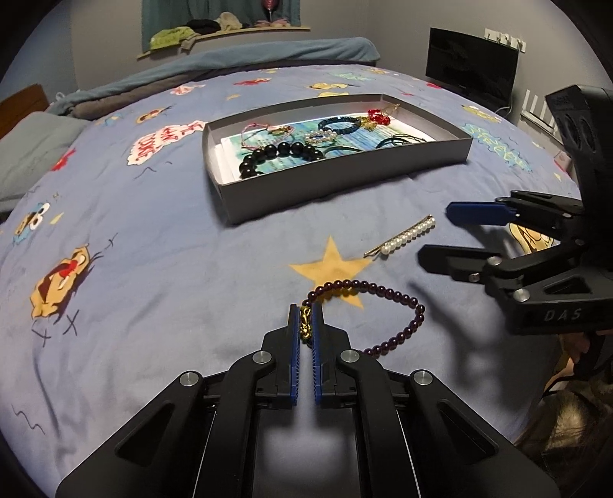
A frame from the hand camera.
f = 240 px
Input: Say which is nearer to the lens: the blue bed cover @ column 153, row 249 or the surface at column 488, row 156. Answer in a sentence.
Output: It looks like the blue bed cover @ column 153, row 249 is nearer.
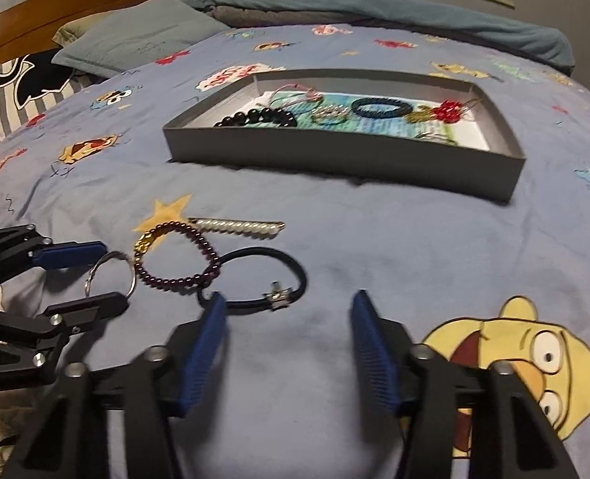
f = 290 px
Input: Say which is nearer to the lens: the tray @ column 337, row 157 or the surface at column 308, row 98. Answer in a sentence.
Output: It looks like the tray @ column 337, row 157 is nearer.
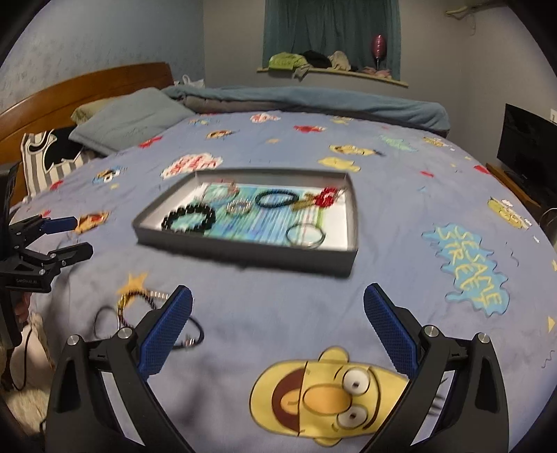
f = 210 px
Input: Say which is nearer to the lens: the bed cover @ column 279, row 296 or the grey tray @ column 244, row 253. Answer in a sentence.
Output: It looks like the bed cover is nearer.
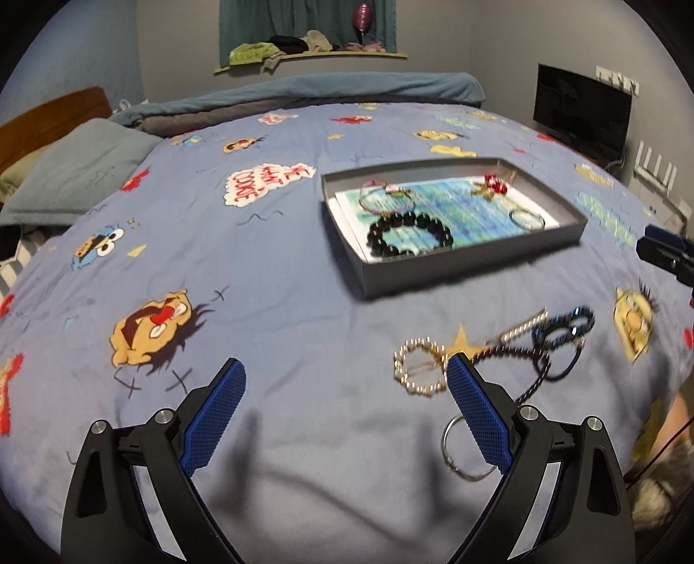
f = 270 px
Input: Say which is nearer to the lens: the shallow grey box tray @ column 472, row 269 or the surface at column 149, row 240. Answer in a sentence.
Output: It looks like the shallow grey box tray @ column 472, row 269 is nearer.
